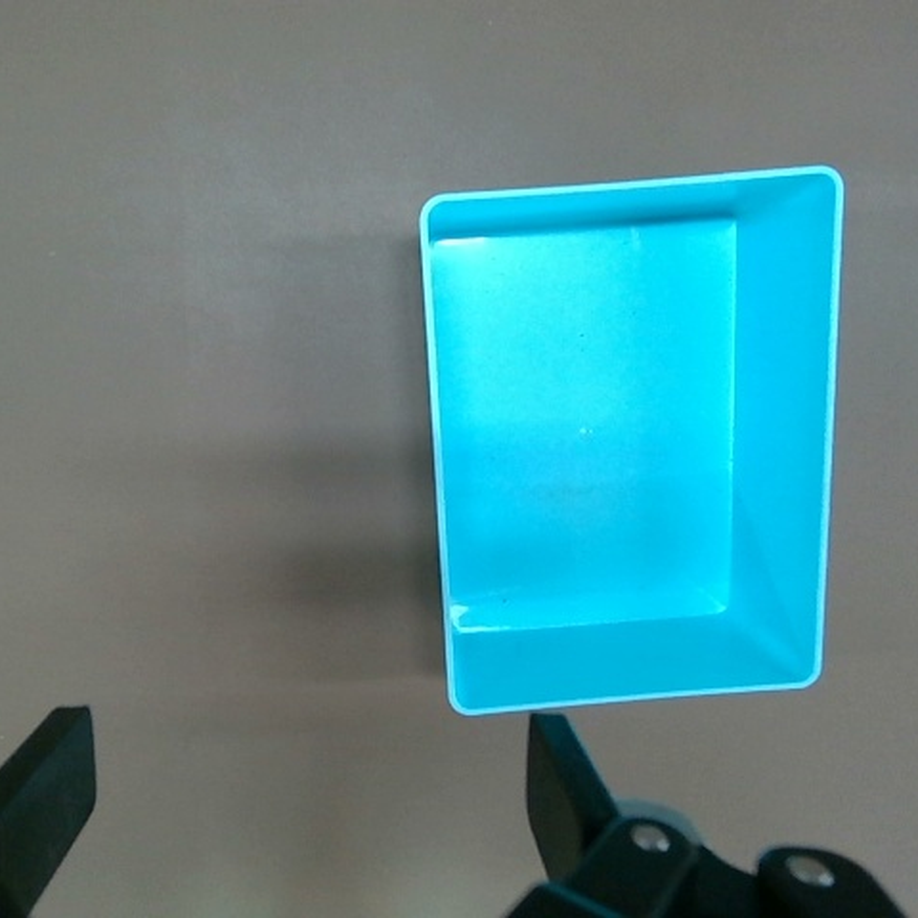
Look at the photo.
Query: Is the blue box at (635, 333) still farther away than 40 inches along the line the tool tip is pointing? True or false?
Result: false
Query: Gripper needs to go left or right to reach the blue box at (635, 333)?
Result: The blue box at (635, 333)? right.
